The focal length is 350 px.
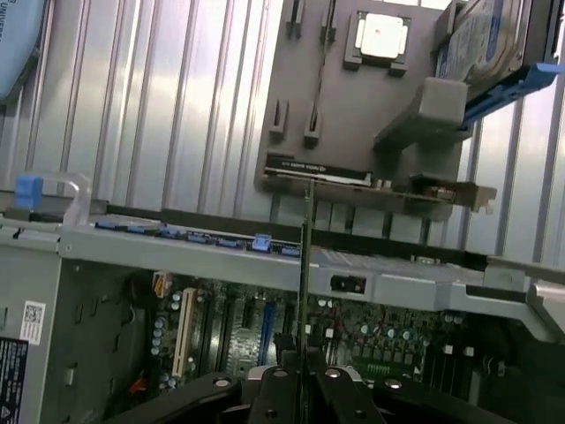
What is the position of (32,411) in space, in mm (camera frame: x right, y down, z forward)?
(-154, 120, 212)

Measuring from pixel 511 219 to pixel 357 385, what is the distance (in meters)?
0.346

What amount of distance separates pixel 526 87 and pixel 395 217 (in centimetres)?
17.4

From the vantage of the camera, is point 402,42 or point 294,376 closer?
point 294,376

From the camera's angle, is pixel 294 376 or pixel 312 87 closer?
pixel 294 376

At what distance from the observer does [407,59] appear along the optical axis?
34.9cm

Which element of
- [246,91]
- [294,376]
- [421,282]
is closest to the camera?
[294,376]

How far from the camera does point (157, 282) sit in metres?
0.329

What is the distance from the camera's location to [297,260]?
208mm

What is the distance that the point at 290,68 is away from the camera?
0.361 metres

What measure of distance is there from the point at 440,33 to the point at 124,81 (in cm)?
33.1

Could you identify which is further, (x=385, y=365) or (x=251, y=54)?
(x=251, y=54)

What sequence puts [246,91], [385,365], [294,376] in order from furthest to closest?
[246,91]
[385,365]
[294,376]

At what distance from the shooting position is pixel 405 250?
1.144 feet

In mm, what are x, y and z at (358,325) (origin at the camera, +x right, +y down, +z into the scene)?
(77, 109, 347)

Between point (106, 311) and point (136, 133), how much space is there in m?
0.194

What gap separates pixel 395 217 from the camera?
1.206 feet

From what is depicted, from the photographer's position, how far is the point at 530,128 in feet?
1.192

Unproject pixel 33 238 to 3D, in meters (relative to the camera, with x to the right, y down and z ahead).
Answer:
(-0.151, 0.013, 0.208)

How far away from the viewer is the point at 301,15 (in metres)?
0.344

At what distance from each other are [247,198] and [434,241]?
203 mm

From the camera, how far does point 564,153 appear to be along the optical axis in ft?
1.189

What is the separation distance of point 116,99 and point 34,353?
270 mm
